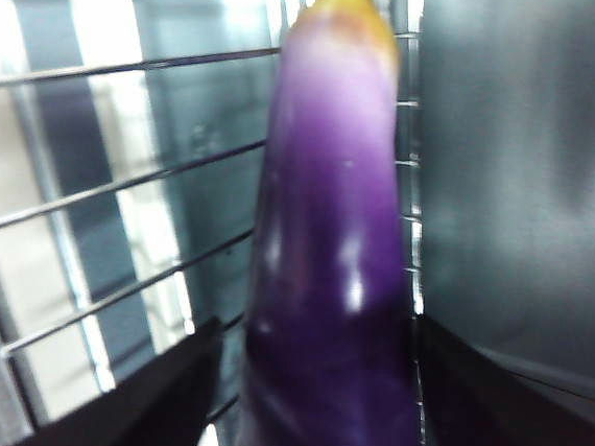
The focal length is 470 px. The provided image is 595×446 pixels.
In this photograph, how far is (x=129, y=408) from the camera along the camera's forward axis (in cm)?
7.9

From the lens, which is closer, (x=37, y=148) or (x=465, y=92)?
(x=37, y=148)

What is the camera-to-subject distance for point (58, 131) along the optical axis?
15.6 centimetres

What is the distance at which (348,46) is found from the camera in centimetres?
10.2

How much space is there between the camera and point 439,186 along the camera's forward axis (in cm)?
23.8

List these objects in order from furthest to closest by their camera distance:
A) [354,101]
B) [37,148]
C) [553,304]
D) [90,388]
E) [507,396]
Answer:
1. [553,304]
2. [90,388]
3. [37,148]
4. [354,101]
5. [507,396]

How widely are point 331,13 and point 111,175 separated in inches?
4.08

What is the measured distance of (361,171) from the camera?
4.02 inches

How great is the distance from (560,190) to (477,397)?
6.26 inches

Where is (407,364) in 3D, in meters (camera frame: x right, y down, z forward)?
(0.025, 0.033, 0.108)

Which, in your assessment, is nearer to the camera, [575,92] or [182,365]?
[182,365]

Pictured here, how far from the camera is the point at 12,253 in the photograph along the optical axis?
0.500 feet

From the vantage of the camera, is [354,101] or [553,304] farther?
[553,304]

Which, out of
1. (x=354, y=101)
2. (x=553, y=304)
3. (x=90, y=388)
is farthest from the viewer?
(x=553, y=304)

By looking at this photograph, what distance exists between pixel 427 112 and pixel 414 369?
0.151 metres

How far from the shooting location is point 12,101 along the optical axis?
145 mm

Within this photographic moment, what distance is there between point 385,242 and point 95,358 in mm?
129

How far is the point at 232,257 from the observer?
0.218 m

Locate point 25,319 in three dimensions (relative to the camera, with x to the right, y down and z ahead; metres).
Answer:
(-0.089, 0.031, 0.159)

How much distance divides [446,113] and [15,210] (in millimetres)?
182

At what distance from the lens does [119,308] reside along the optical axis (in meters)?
0.181

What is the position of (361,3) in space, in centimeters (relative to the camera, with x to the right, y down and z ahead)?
(1.4, -4.9, 10.5)

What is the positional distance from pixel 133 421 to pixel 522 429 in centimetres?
6.0
